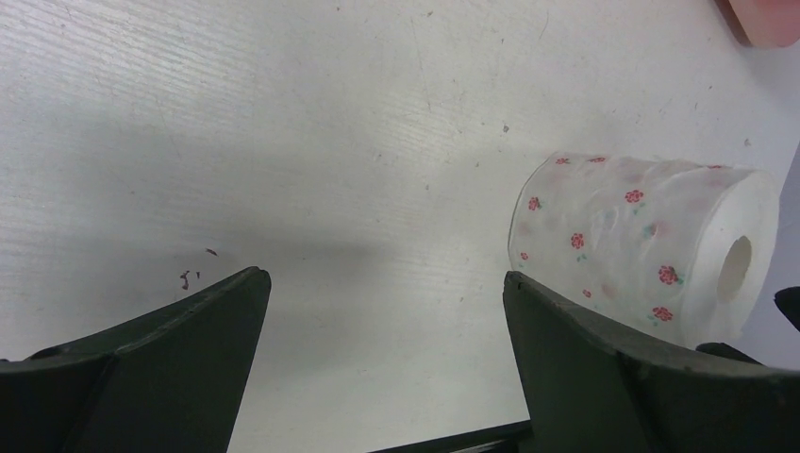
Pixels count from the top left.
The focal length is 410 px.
| side offset from the fingertips to the roll | 13.3 centimetres right |
| lens-to-roll distance | 21.3 centimetres |
